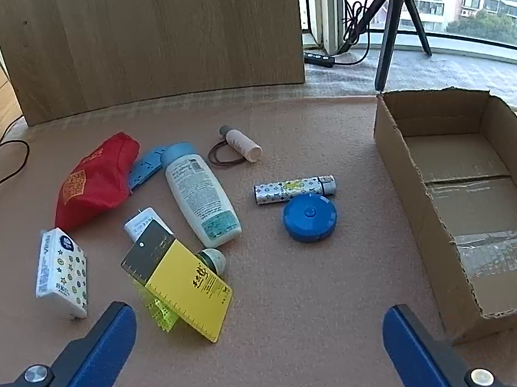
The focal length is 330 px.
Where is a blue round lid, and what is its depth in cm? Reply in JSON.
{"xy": [311, 214], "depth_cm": 29.8}
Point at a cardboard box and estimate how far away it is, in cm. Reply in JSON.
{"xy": [507, 243], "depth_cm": 25.1}
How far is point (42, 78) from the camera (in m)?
0.47
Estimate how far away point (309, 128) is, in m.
0.40
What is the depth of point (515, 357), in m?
0.19
